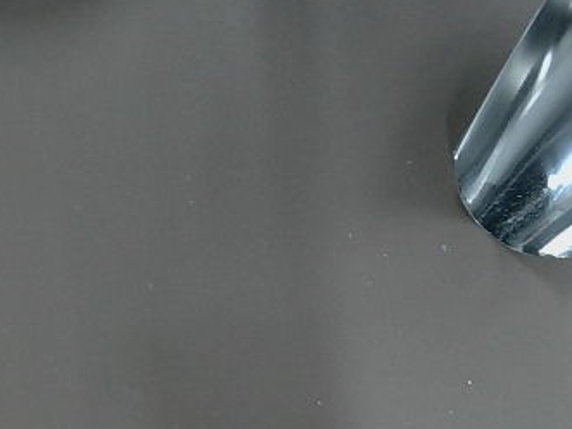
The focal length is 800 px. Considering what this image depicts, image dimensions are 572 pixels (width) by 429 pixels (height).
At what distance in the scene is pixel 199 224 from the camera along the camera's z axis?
0.385 metres

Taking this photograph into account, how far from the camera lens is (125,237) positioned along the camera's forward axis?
0.390m

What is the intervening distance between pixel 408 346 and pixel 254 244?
8.7 cm

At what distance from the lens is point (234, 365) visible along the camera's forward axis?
0.375m

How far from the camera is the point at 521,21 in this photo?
14.61 inches

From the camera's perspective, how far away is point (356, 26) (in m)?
0.383

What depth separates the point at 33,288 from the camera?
0.395 metres

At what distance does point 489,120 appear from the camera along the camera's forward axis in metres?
0.345

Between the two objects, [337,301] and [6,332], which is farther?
[6,332]

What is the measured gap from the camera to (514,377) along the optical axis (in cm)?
35.4

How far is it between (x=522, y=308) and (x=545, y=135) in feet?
0.256

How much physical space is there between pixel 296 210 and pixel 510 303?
0.355ft

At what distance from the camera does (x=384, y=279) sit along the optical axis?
368 mm

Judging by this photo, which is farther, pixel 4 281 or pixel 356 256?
pixel 4 281

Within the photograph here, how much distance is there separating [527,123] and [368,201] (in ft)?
0.260

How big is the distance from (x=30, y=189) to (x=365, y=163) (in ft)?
0.537

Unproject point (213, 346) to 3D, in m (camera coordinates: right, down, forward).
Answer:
(-0.034, 0.063, 0.378)

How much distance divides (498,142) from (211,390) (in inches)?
6.84

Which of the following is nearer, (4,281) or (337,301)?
(337,301)

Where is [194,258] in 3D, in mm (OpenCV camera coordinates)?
(-43, 21, 384)

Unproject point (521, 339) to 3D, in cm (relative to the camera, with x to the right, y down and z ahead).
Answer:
(10.7, 5.7, 35.5)
